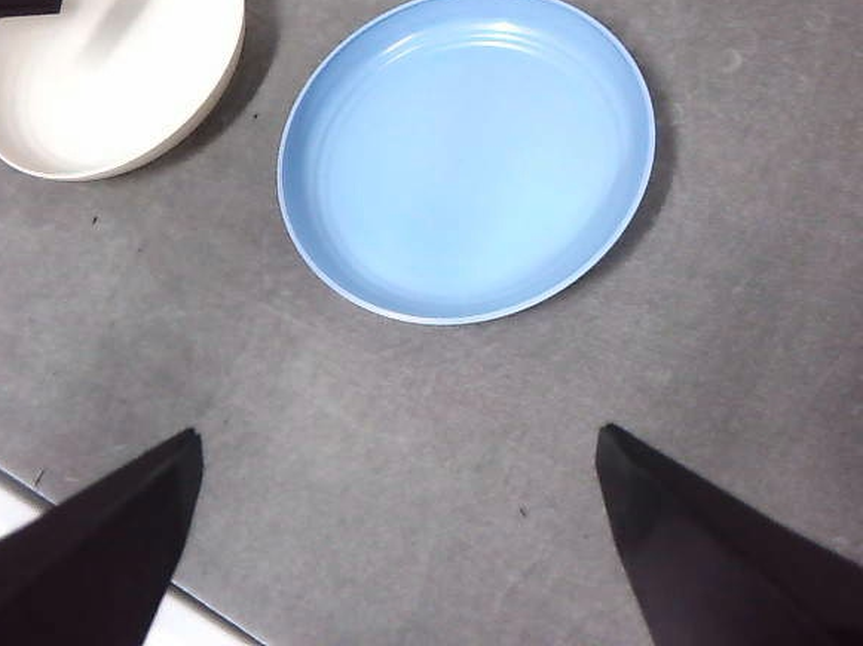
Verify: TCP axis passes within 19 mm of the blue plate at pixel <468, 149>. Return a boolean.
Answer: false
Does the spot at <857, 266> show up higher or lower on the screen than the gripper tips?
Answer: higher
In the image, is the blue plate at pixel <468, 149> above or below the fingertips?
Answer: above
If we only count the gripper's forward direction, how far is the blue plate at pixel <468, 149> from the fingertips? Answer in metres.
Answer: roughly 0.272 m
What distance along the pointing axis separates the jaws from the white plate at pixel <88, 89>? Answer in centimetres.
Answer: roughly 37.1 cm
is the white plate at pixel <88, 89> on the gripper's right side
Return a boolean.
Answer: false
